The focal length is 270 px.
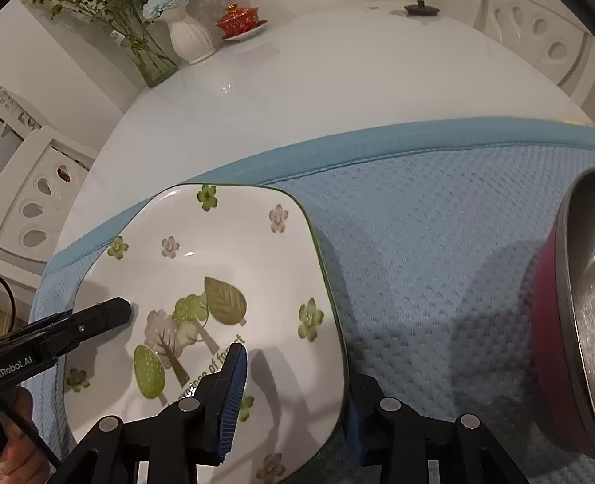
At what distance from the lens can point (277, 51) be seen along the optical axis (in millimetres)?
381

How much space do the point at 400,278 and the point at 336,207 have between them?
0.056 m

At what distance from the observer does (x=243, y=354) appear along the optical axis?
0.362 ft

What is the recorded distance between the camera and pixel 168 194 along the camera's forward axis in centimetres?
16.6

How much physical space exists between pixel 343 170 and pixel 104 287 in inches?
7.30

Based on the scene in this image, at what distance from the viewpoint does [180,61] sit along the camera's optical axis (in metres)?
0.552

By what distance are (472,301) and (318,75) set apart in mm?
291

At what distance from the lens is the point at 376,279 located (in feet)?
0.430

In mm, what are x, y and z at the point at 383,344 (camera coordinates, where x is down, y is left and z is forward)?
(46, -40, 115)

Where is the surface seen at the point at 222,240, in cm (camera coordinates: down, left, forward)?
(-0.1, 4.5, 16.1)

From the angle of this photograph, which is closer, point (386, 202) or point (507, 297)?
point (507, 297)

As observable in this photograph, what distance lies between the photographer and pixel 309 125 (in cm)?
22.6

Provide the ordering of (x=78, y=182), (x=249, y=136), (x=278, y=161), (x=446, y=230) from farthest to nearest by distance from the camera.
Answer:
1. (x=78, y=182)
2. (x=249, y=136)
3. (x=278, y=161)
4. (x=446, y=230)

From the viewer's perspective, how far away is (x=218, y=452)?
0.181 feet

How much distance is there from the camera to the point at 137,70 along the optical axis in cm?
56.4

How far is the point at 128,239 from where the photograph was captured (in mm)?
166

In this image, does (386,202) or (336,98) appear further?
(336,98)

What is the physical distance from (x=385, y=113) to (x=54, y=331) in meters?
0.285

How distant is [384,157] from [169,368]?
18.8 centimetres

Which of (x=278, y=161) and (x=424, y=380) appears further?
(x=278, y=161)

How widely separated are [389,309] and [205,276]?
0.107 m

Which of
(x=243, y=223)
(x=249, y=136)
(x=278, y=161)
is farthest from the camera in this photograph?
(x=249, y=136)

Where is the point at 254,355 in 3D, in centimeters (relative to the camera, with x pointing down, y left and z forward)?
(5.5, 2.1, 12.4)
